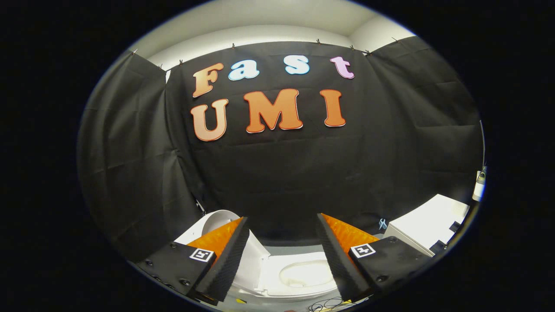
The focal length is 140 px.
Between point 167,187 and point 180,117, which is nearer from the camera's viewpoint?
point 167,187

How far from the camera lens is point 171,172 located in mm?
825

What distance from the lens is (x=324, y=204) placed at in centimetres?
104.5

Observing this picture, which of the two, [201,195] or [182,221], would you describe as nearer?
[182,221]

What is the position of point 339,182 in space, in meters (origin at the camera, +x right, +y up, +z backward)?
(0.446, -0.211, -1.001)

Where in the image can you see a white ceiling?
[282, 17]

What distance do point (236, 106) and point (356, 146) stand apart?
0.953 metres

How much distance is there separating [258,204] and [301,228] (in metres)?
0.485

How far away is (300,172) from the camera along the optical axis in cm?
99.1

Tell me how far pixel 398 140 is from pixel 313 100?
81.6 centimetres

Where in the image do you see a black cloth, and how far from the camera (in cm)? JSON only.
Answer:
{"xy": [282, 173], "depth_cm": 99.6}

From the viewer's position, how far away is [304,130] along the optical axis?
940mm

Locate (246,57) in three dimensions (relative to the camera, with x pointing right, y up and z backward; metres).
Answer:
(-0.303, 1.006, -0.861)

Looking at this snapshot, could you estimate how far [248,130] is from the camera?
0.935 m

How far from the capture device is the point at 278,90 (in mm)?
903

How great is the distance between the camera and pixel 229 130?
942mm

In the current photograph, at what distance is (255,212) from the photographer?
1.097m

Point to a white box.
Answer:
(427, 225)

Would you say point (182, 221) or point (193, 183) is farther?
point (193, 183)

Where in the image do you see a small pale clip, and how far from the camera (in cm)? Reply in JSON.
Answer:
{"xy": [382, 224], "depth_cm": 95.5}

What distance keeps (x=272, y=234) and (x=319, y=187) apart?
0.722 meters
